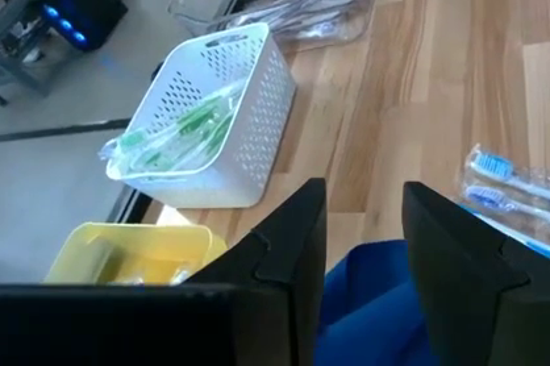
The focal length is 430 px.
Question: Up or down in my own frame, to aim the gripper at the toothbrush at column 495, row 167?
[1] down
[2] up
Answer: [1] down

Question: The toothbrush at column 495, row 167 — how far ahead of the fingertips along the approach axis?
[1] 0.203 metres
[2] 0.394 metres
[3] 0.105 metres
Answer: [1] 0.203 metres

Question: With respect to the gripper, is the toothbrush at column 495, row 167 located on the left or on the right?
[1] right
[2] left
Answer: [1] right

